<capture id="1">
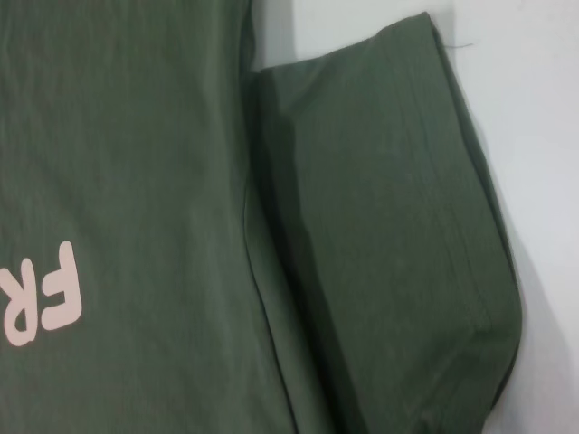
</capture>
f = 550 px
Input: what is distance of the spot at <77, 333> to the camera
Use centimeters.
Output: 30.0
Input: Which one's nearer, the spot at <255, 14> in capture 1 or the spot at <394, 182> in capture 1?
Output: spot at <394, 182> in capture 1
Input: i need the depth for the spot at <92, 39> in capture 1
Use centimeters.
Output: 31.9
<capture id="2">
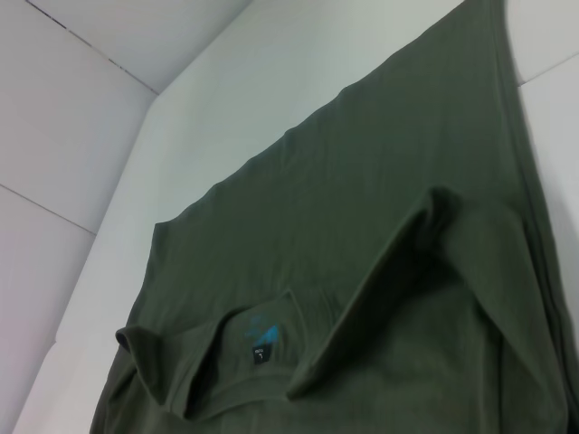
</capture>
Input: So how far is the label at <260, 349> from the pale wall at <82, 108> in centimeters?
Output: 85.8
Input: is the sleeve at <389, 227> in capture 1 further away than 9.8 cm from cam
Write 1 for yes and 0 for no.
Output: 1
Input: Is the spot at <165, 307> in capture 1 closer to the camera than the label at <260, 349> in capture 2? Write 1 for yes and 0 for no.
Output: 1
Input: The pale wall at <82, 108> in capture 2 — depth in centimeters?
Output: 111.8
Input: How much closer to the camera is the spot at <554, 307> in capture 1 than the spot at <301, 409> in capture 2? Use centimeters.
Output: 18.3
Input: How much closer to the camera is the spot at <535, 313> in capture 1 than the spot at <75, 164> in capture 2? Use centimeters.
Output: 88.4
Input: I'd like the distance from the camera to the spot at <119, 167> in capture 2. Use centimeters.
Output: 113.3
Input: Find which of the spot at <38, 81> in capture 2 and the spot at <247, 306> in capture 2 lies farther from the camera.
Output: spot at <38, 81> in capture 2
